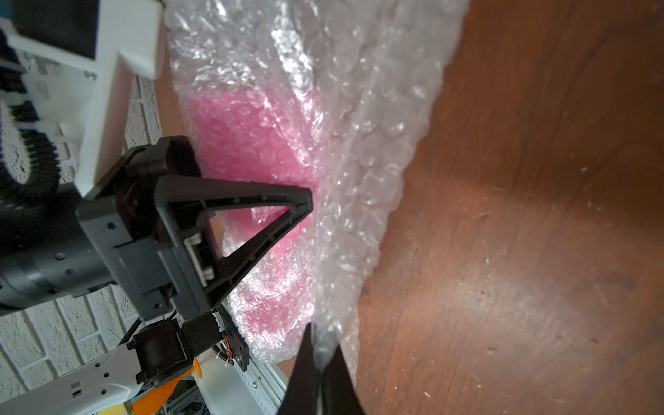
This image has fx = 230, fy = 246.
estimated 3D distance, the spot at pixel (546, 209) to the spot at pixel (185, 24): 17 cm.
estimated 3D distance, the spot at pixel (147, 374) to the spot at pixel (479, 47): 51 cm.
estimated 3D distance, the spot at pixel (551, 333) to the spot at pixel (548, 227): 5 cm.
